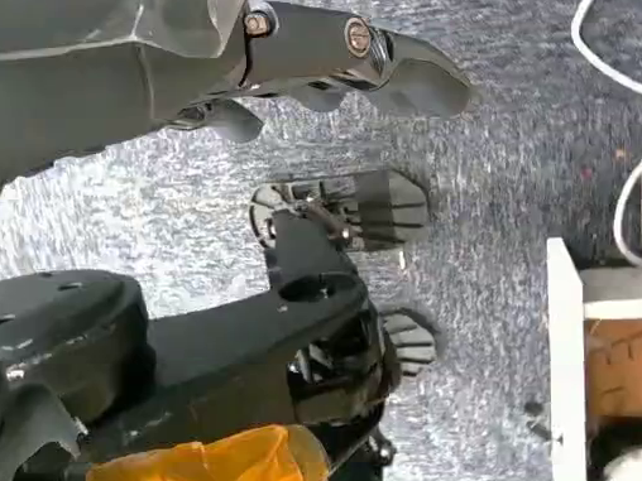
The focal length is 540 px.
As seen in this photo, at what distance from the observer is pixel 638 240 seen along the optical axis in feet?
1.947

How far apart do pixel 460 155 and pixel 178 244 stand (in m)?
0.426

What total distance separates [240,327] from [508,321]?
49.6cm

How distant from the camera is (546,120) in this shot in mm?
595

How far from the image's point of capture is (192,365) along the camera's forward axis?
23.8 centimetres

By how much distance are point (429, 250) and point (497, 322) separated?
0.127m

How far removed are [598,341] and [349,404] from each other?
1.516 feet

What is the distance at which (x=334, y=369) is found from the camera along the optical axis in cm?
28.9

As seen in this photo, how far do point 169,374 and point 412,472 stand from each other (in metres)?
0.673

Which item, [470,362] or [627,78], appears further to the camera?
[470,362]

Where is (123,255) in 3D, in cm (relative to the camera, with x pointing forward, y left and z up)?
(84.7, 30.9, -2.4)

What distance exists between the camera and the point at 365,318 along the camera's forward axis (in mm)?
301

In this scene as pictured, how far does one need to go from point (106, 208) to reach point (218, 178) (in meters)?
0.204

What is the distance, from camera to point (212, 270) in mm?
804

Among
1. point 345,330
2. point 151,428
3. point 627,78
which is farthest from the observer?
point 627,78

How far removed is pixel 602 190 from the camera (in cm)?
59.9

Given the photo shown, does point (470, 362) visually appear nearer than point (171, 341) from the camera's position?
No

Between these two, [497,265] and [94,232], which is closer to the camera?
[497,265]

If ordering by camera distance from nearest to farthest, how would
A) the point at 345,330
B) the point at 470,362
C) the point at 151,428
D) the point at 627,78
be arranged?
1. the point at 151,428
2. the point at 345,330
3. the point at 627,78
4. the point at 470,362

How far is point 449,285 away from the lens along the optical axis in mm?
692

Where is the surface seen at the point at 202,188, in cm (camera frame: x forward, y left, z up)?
(76.6, 16.6, 7.3)

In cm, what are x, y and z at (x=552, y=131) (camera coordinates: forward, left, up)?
(59.7, -25.7, 12.1)

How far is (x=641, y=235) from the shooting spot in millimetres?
591
